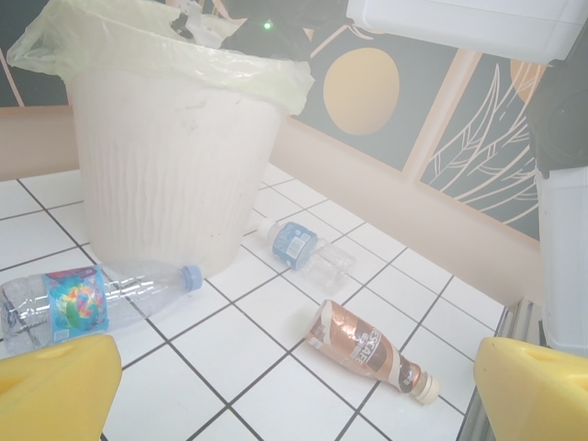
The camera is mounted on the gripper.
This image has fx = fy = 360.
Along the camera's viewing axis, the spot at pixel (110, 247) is 452 millimeters out.
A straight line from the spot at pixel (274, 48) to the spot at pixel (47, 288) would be 319 millimeters long.
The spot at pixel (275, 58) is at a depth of 370 millimeters.
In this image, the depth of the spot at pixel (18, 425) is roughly 62 millimeters.
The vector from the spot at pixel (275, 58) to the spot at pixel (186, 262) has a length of 264 millimeters.
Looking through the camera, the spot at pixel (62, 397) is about 72 millimeters away.
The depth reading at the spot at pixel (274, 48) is 367 millimeters.
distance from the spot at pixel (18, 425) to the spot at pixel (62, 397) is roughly 11 millimeters
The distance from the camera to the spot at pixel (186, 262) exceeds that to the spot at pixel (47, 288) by 126 millimeters.
